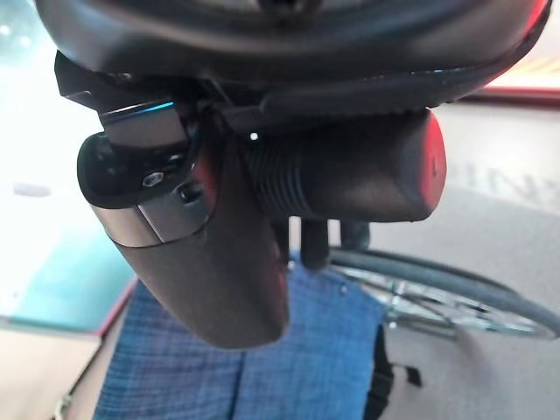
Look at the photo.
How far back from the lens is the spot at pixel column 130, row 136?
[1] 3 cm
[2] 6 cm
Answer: 2
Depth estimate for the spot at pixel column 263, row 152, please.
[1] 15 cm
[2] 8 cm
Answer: 2
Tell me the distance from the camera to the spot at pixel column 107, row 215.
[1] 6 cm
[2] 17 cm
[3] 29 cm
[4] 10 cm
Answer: 1
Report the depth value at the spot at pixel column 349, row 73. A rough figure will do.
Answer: 5 cm
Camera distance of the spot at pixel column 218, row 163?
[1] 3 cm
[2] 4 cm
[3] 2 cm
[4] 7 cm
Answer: 4
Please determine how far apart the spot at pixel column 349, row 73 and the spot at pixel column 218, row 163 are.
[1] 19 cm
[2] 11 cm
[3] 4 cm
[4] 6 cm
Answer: 3
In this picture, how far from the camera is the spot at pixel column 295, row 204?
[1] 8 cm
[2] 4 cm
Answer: 1
